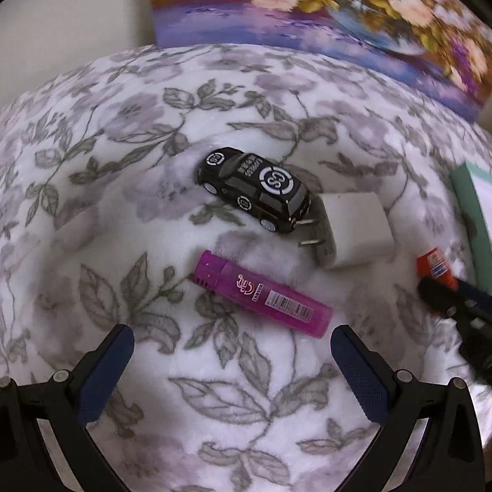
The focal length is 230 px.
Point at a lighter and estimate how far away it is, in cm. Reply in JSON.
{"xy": [262, 295], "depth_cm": 12.1}
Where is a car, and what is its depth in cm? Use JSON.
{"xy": [255, 189], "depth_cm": 12.2}
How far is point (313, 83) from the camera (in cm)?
18.3
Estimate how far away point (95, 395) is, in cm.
6.3
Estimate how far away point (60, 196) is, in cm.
15.0
